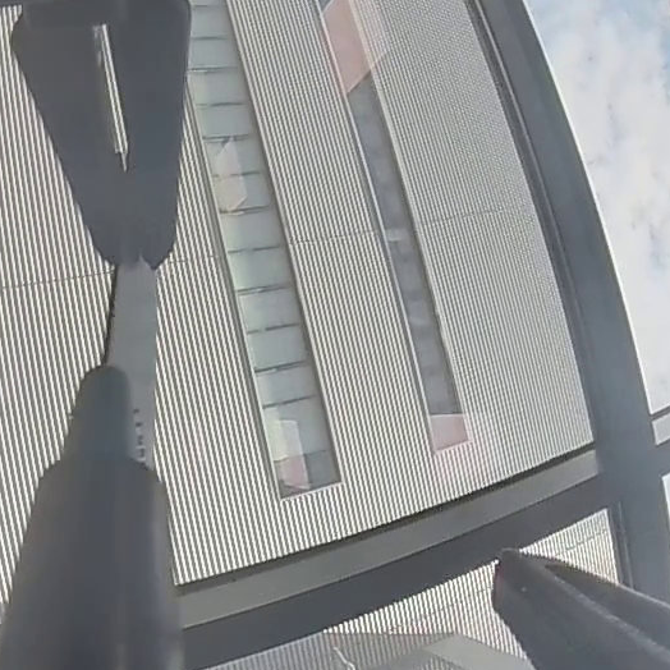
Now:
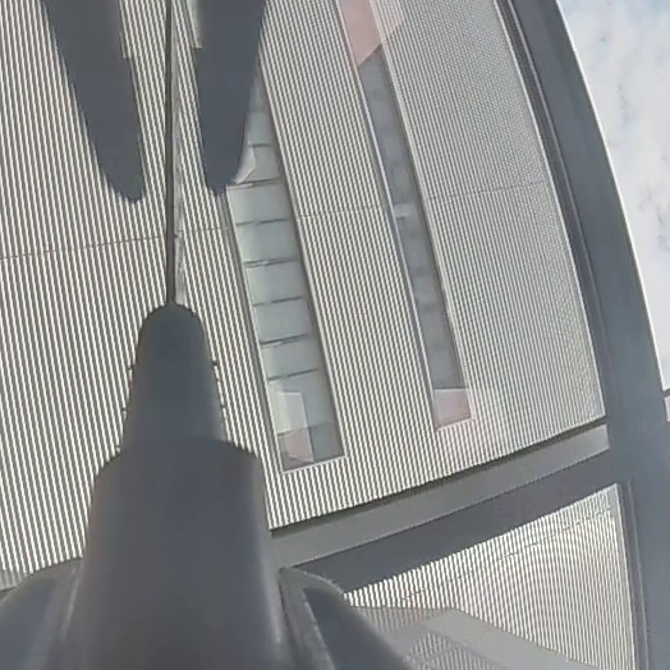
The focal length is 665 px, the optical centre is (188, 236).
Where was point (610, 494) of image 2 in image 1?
[601, 517]
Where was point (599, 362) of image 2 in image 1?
[585, 387]
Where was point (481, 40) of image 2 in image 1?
[466, 67]
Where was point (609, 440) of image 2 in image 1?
[598, 465]
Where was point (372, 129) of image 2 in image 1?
[359, 159]
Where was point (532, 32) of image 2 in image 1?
[517, 58]
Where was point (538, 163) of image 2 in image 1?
[526, 187]
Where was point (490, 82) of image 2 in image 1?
[476, 109]
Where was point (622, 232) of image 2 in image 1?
[610, 253]
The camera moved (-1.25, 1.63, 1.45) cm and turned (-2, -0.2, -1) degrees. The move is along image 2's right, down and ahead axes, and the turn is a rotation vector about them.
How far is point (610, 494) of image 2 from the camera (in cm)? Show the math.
In image 1: (601, 517)
Lens distortion: too large to triangulate
Depth: about 107.5 cm
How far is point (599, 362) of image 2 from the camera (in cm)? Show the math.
In image 1: (585, 387)
Lens distortion: too large to triangulate
Depth: about 115.6 cm
